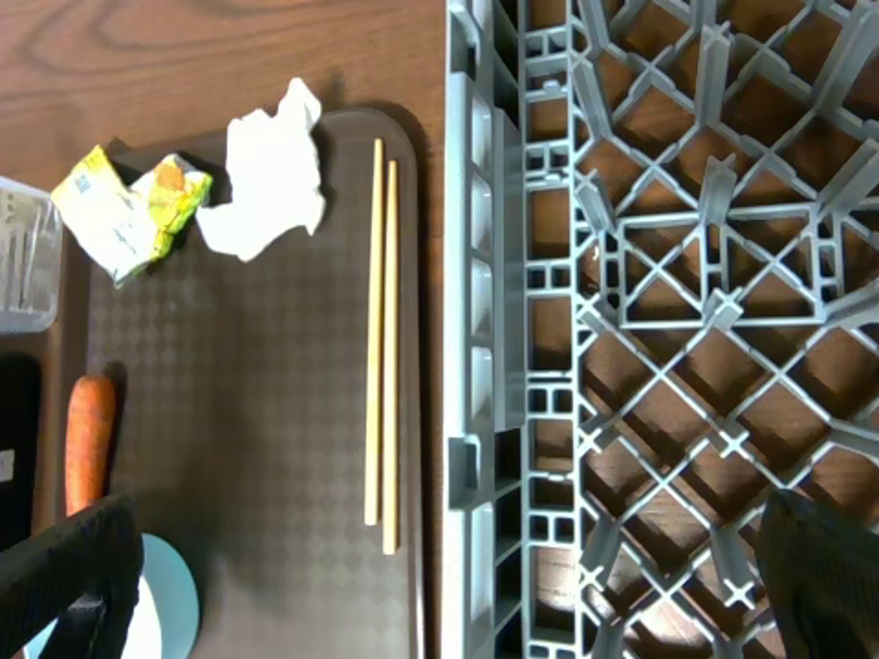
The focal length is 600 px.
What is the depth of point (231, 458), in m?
0.400
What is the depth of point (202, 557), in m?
0.401
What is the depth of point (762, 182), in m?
0.295
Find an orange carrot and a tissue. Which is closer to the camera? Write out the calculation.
Orange carrot: at (92, 394), depth: about 42.0 cm
Tissue: at (271, 156), depth: about 38.2 cm
Depths: 38.2 < 42.0
Answer: tissue
